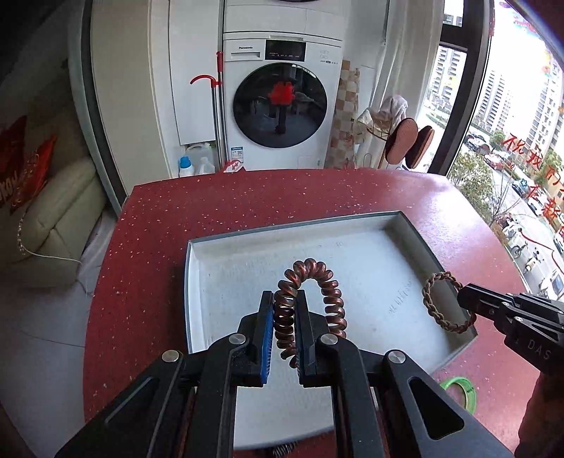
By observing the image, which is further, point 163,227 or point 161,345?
point 163,227

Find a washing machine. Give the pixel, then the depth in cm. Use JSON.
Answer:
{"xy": [282, 99], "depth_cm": 93.8}

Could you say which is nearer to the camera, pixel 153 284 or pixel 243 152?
pixel 153 284

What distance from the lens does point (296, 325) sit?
0.288 ft

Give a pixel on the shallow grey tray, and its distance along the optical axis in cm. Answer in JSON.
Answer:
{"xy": [219, 247], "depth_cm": 24.5}

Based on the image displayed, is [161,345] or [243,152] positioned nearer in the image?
[161,345]

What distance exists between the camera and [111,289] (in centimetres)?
21.5

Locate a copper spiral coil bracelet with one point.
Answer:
(323, 278)

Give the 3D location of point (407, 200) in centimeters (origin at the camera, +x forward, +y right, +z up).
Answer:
(37.7, 24.4, 8.1)

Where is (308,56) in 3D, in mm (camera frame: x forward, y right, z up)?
(782, 121, 915)

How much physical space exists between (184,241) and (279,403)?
23.2cm

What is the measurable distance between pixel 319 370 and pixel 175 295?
213 millimetres

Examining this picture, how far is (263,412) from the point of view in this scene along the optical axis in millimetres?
150

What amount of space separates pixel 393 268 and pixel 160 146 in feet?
3.012

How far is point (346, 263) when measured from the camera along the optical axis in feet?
0.868

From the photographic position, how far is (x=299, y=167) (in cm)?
131.1

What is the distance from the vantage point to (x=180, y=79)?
0.759m

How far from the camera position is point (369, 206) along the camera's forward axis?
0.352 metres

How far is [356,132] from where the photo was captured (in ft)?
3.173

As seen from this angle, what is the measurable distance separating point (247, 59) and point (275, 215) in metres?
0.939
